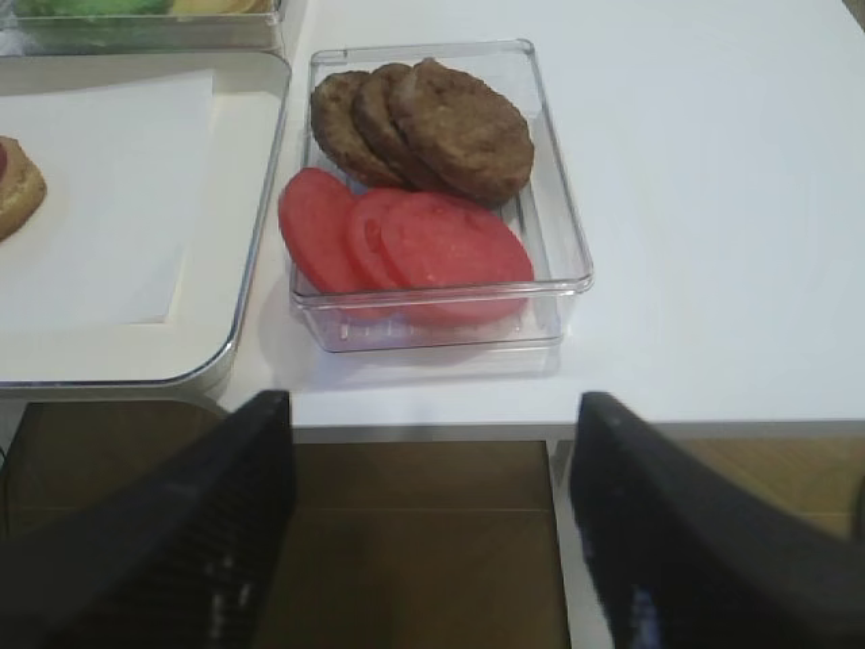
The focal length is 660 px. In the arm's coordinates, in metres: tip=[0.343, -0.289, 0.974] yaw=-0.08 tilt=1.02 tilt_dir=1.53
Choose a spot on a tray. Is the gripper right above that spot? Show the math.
Tray: at (176, 350)
Where the gripper would land: (456, 623)
Gap right in the picture ≈ -0.134 m
Gap up in the picture ≈ 0.121 m
Picture right, in the arm's axes = (cos(yaw), sin(yaw)) = (cos(-0.08), sin(-0.08)) = (0.997, -0.080)
Picture up, in the arm's axes = (-sin(yaw), cos(yaw)) = (0.080, 0.997)
Move = gap right * picture right + gap up * picture up = -0.134 * (0.997, -0.080) + 0.121 * (0.080, 0.997) = (-0.124, 0.131) m
Target = tip + move = (0.343, -0.289) + (-0.124, 0.131) = (0.219, -0.158) m
Length of the move = sqrt((-0.124)^2 + 0.131^2) = 0.180 m
Lined up (within 0.02 m)? 0.180 >= 0.02, so no
